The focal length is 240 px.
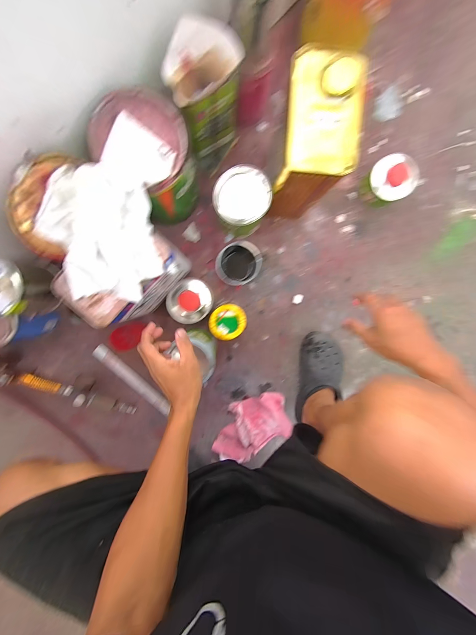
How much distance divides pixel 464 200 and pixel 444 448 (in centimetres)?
76.9

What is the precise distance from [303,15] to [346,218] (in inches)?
17.18

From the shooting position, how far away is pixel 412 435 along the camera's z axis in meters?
0.19

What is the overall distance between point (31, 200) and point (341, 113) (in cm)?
51.2

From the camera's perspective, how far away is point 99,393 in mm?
593

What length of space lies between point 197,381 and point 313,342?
0.34m

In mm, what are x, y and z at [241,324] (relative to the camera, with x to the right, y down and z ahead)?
(8, 16, 534)

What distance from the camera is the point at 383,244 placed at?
62.3cm

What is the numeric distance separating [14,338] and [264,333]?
0.55 m

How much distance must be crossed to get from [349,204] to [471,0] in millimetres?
554

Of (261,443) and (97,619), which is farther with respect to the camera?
(261,443)

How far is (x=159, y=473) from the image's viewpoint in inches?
13.23

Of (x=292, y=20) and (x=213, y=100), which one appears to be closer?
(x=213, y=100)

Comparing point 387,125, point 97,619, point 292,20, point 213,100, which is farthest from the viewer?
point 387,125

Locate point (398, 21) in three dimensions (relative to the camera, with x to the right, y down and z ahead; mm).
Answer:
(423, -779, 626)

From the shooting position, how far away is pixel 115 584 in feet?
0.85

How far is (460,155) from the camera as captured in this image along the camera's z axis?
0.62m

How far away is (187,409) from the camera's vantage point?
0.39 metres

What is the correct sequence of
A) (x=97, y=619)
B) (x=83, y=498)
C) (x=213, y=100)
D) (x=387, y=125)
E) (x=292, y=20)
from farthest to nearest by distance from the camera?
1. (x=387, y=125)
2. (x=292, y=20)
3. (x=213, y=100)
4. (x=83, y=498)
5. (x=97, y=619)

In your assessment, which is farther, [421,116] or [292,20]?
[421,116]

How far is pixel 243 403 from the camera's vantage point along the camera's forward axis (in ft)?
2.14

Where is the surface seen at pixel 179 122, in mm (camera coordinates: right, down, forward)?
(-97, -325, 397)

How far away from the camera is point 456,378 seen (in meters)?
0.30
